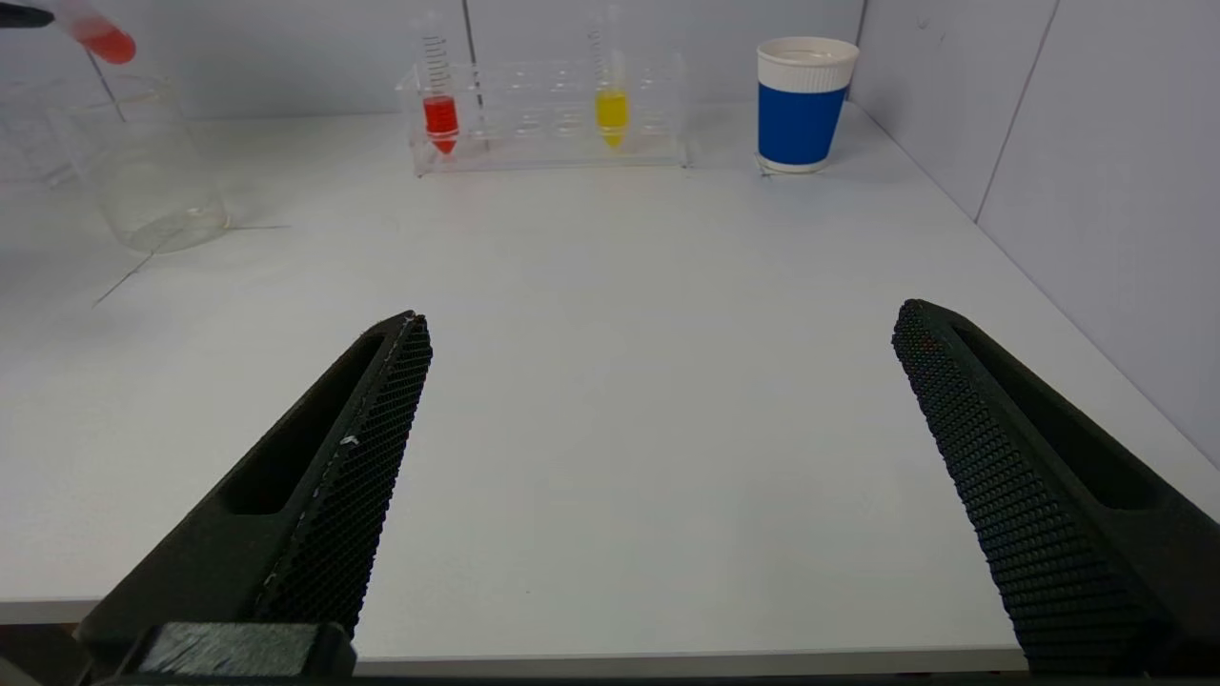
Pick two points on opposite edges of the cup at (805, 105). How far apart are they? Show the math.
Actual size ≈ 6.2 cm
Endpoints: (759, 105), (841, 105)
Size in the image = 841 - 759 = 82 px
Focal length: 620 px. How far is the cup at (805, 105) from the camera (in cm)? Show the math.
Distance = focal length * actual size / size in the image = 620 * 6.2 / 82 = 46.9 cm
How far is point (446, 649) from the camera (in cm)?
21.4
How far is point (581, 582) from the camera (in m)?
0.23
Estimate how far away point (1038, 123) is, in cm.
37.1
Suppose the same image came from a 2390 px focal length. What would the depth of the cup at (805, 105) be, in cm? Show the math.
Distance = focal length * actual size / size in the image = 2390 * 6.2 / 82 = 180.7 cm
